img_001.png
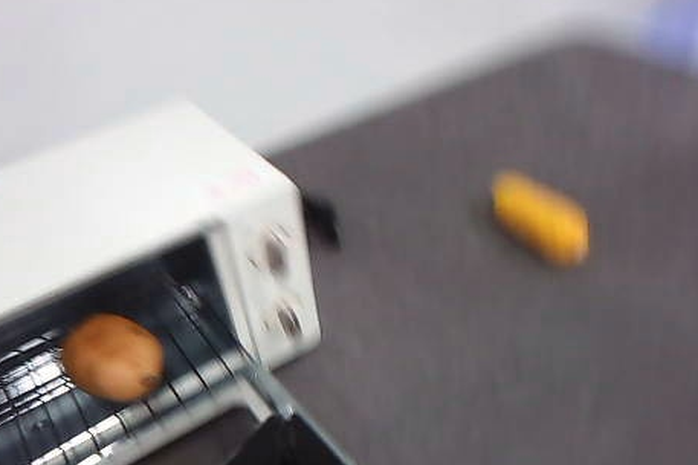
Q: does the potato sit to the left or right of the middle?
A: left
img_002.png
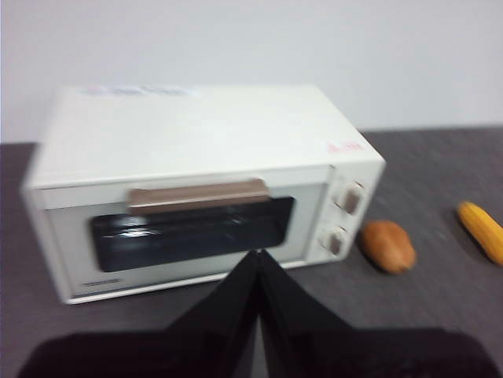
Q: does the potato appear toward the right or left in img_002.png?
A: right
